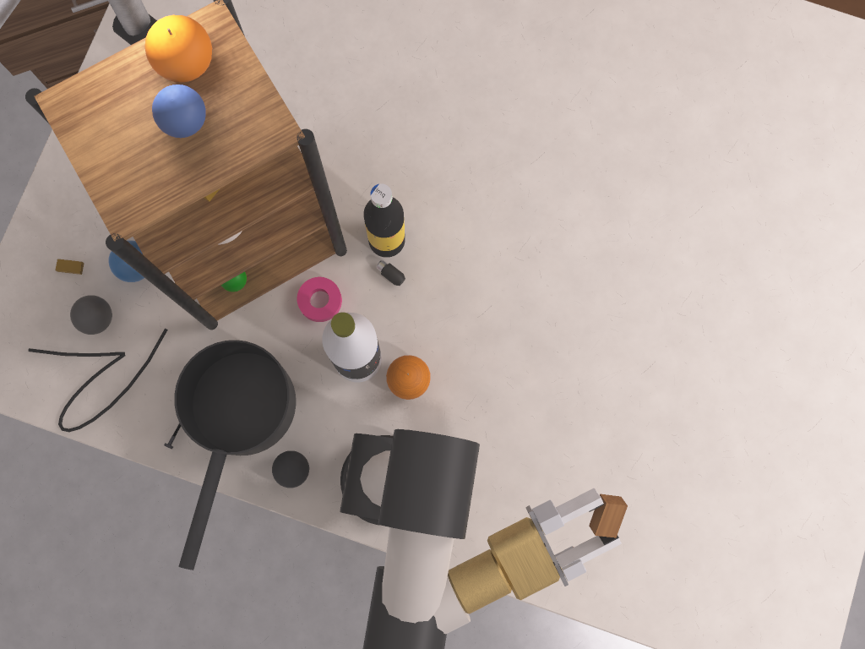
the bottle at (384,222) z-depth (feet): 4.4
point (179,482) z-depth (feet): 7.7
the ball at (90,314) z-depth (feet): 4.7
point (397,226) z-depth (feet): 4.5
